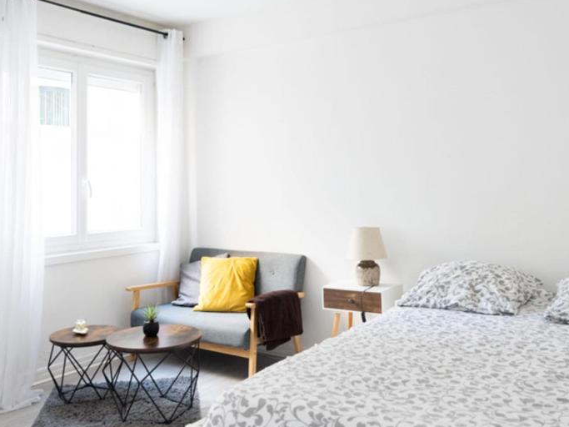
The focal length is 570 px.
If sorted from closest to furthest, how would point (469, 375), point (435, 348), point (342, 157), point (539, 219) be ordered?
1. point (469, 375)
2. point (435, 348)
3. point (539, 219)
4. point (342, 157)

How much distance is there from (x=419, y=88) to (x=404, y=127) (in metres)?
0.26

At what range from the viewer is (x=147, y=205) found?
468 cm

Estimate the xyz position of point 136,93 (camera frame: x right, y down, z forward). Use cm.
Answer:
(-121, -97, 462)

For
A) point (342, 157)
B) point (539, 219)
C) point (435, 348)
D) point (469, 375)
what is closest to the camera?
point (469, 375)

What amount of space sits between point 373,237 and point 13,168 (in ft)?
7.53

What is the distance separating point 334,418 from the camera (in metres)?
1.69

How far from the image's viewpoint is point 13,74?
3423 mm

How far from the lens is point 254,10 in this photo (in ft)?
14.2

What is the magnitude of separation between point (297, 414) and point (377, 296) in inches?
75.4

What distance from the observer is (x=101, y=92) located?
14.3ft

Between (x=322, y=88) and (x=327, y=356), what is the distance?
2.41 meters

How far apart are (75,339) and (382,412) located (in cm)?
221

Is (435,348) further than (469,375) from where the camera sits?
Yes

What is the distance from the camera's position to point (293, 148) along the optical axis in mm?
4326

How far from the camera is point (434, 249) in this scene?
3729 millimetres

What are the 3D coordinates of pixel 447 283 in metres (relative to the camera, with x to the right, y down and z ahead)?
(0.92, 0.39, 3.24)

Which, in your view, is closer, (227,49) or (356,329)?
(356,329)

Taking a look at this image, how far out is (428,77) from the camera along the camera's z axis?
374 cm

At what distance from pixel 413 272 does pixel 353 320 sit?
58 cm

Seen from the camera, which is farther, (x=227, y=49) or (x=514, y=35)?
(x=227, y=49)

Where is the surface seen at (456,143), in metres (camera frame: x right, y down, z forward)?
(1.08, -0.44, 3.66)

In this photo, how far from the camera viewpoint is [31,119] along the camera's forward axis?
11.5 ft
